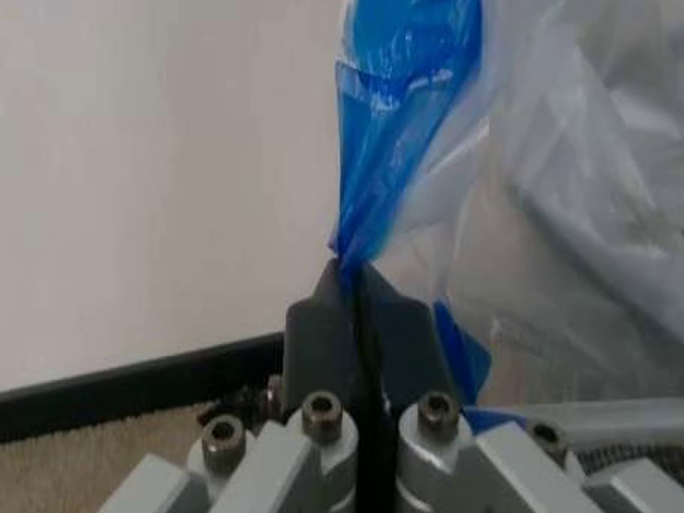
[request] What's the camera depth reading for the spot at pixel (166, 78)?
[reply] 16.1 inches
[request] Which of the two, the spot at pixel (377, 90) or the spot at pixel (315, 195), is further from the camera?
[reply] The spot at pixel (315, 195)
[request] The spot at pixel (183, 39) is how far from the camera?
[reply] 15.8 inches
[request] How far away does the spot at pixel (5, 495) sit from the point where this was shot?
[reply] 18.0 inches
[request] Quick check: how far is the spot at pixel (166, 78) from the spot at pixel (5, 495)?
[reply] 14.0 inches
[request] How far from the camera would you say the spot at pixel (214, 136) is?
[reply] 16.9 inches
